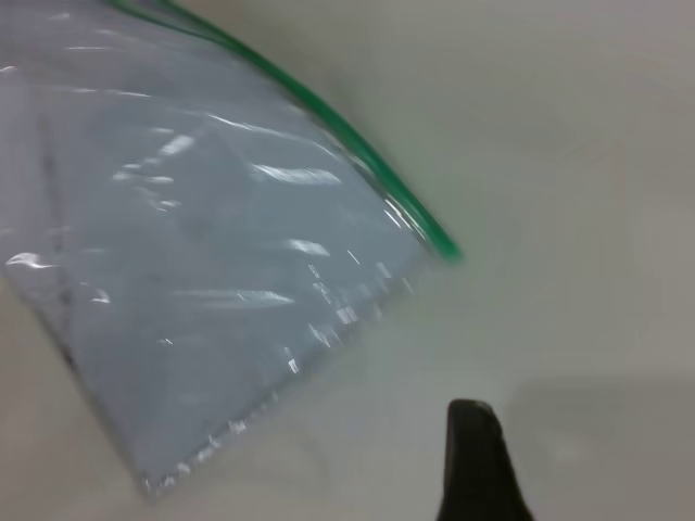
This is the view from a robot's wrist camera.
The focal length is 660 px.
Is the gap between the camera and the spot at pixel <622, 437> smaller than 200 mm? No
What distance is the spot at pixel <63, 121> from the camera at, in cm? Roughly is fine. Approx. 45 cm
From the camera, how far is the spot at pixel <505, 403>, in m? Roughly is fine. Approx. 0.36 m
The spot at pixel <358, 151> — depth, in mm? Approx. 411 mm
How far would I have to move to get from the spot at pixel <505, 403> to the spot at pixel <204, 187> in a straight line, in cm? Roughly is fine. Approx. 23 cm
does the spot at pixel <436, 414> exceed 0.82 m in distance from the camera No
